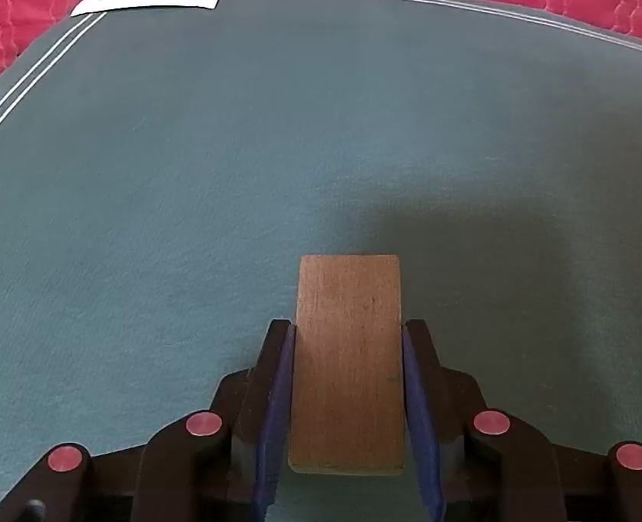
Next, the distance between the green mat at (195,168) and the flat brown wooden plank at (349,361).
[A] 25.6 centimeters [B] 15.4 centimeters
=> B
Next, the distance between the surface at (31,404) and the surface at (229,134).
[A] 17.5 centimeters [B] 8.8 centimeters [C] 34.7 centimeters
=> A
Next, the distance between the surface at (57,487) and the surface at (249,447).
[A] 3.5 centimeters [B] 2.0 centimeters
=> A
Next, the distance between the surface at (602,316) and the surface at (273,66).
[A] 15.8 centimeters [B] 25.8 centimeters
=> B
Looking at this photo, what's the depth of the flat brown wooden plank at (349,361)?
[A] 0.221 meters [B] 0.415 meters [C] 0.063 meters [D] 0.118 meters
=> D
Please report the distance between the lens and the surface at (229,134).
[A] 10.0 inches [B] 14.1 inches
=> A
